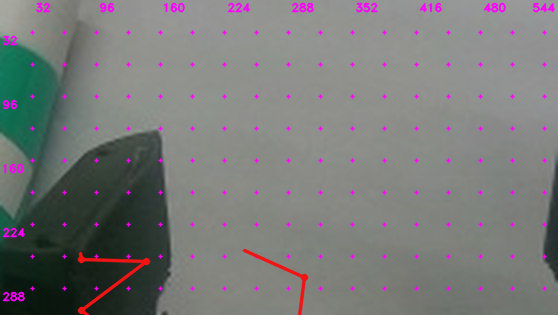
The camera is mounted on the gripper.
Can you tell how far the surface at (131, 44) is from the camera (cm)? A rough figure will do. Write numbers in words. sixteen centimetres
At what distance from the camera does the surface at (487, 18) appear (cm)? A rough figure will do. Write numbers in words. sixteen centimetres
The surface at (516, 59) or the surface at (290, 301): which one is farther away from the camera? the surface at (516, 59)
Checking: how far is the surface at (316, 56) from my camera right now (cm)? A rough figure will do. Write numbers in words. fifteen centimetres
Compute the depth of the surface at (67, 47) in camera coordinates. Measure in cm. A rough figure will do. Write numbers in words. fifteen centimetres
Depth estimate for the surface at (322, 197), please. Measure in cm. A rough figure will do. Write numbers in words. fourteen centimetres
